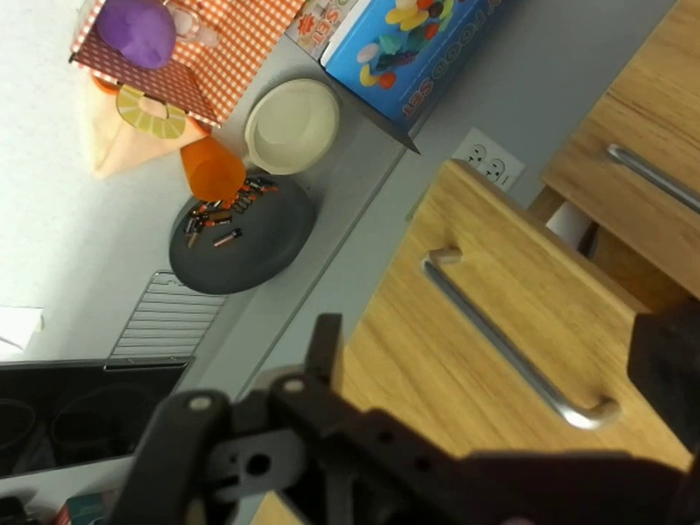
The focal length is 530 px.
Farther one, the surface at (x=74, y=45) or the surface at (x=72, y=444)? the surface at (x=72, y=444)
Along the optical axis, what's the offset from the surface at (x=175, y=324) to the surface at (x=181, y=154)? roughly -9.5 inches
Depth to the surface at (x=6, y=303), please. roughly 31.5 inches
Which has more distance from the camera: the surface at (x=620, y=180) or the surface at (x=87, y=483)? the surface at (x=87, y=483)
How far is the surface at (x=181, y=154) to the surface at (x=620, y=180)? roughly 24.6 inches
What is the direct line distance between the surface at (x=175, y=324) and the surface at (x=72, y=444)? roughly 13.3 inches
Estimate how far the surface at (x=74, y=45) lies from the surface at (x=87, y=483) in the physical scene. roughly 39.9 inches
